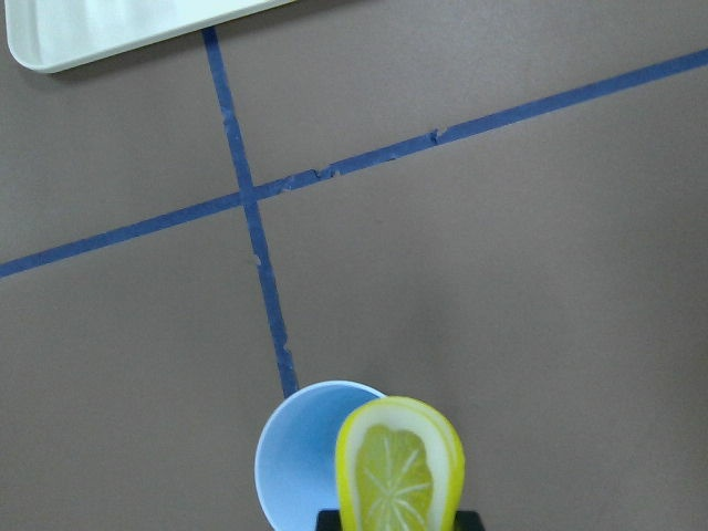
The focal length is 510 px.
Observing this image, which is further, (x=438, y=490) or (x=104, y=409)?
(x=104, y=409)

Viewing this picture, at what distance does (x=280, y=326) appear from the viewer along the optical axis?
1.070 feet

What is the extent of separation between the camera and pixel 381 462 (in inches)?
5.91

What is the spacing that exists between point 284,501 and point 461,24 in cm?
30.6

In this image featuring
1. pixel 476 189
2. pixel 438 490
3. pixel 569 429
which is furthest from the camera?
pixel 476 189

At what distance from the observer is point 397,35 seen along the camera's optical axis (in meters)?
0.342

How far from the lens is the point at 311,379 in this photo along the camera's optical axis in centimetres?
31.9

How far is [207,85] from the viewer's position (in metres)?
0.358

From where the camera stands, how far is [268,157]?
1.129 ft

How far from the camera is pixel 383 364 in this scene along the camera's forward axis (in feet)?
1.027

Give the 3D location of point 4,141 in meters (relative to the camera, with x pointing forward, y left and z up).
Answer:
(0.377, 0.259, 0.091)

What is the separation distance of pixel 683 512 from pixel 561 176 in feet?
0.658

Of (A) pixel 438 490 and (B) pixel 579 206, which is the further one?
(B) pixel 579 206

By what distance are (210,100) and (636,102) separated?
0.277m

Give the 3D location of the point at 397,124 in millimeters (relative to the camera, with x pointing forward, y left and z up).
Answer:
(333, -28, 91)

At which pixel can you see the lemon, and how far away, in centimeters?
(399, 471), 14.8 centimeters

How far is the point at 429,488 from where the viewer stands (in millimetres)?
146

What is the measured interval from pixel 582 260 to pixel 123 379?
0.989 feet
